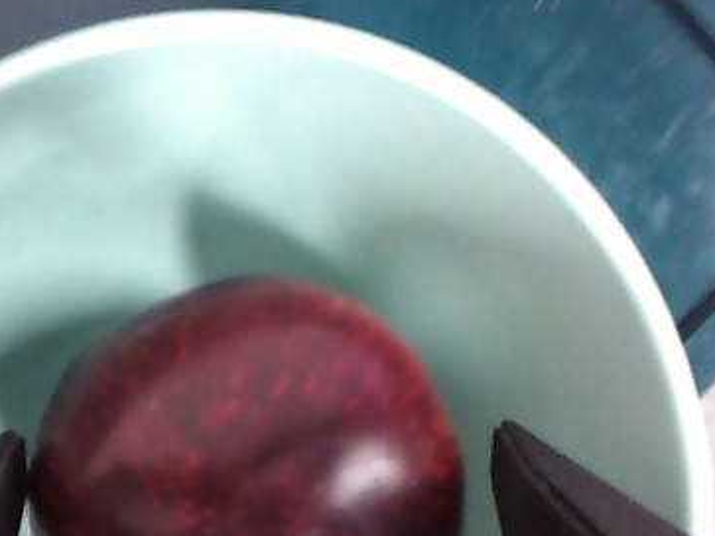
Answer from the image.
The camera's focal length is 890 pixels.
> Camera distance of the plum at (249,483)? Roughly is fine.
About 0.10 m
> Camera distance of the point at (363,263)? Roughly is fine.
About 0.17 m
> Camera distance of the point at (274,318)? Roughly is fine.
About 0.11 m
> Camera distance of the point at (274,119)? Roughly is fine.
About 0.14 m
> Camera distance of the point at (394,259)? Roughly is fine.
About 0.16 m
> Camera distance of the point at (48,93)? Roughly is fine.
About 0.12 m
